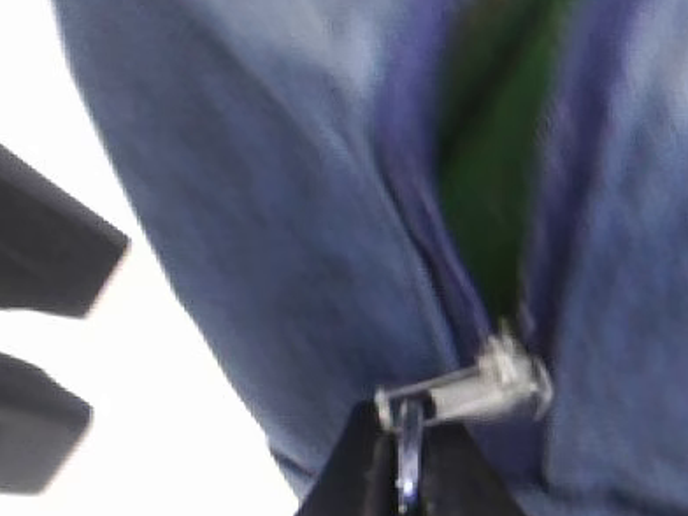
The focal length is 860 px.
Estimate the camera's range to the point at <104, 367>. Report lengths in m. approximately 0.282 m
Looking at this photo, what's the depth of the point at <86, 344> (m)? approximately 0.291 m
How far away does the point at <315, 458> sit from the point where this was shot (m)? approximately 0.135 m
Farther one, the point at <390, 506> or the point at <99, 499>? the point at <99, 499>
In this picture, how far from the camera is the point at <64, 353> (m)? approximately 0.293 m
